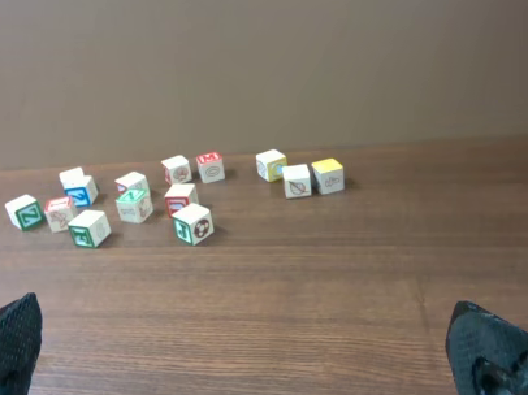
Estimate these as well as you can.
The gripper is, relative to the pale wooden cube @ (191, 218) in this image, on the right.
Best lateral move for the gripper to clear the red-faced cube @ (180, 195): right.
